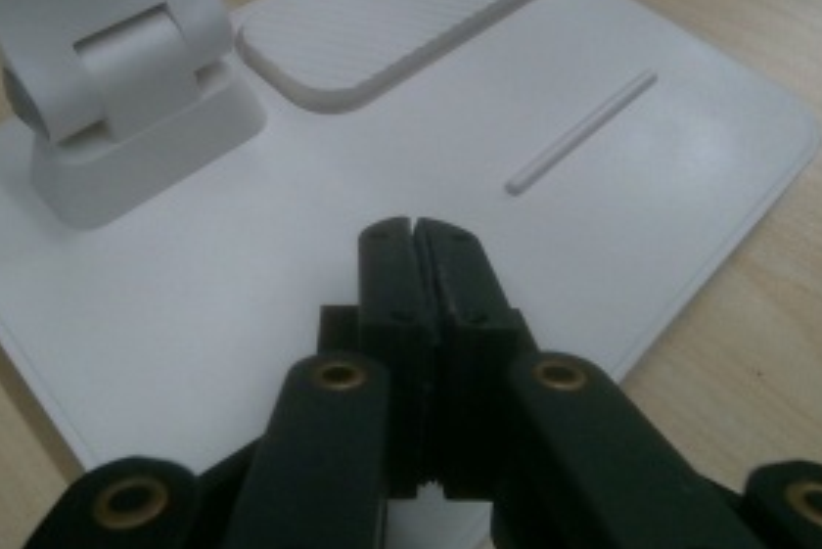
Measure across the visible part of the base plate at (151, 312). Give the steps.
Physical size ≈ 18.0 cm
Edge pixels: (0, 340), (800, 105)
Size in pixels = √((800 - 0)² + (340 - 105)²) = 834 px
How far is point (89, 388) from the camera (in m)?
0.10
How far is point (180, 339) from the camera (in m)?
0.11
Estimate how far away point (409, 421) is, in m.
0.07
